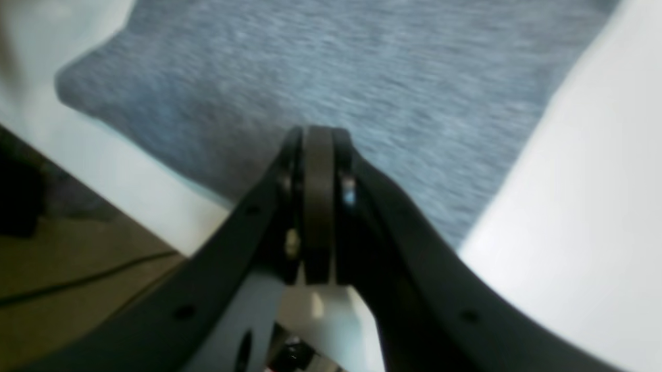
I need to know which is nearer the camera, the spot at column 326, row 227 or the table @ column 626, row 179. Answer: spot at column 326, row 227
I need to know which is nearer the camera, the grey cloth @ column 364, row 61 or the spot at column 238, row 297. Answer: spot at column 238, row 297
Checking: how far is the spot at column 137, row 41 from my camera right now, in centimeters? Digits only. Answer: 18.8
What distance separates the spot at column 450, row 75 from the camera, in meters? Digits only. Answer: 0.161
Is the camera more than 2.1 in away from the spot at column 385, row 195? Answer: yes
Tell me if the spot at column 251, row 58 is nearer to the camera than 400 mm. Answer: yes
